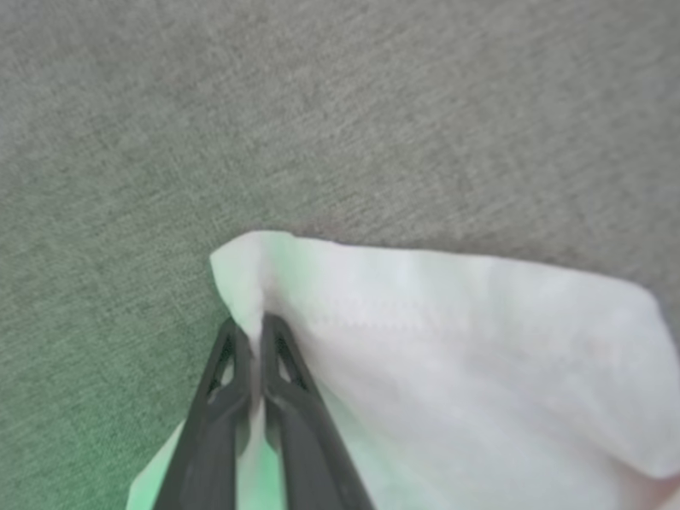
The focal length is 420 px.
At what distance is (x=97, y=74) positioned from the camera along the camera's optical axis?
3.53 inches

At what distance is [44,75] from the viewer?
0.09 metres

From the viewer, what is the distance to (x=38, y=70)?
8.7 centimetres

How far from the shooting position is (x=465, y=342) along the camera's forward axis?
103 millimetres

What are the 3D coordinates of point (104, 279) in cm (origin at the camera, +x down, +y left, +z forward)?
(0.6, 5.7, 9.3)

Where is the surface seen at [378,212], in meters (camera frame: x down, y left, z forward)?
(-0.010, -0.008, 0.103)

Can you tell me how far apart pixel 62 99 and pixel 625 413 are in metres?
0.15

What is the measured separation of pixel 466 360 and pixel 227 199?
6.7cm

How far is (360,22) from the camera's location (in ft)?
0.33

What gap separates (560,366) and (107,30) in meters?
0.13

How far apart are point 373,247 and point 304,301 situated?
2.1 centimetres

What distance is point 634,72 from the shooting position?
113 mm

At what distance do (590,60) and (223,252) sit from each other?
9.9cm

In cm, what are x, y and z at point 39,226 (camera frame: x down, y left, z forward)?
(-0.7, 7.2, 8.9)

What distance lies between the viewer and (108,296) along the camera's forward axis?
0.09 metres

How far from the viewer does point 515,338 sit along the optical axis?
10.4 centimetres

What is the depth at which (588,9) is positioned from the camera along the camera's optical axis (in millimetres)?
111

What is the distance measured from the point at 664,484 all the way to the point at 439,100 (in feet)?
0.35
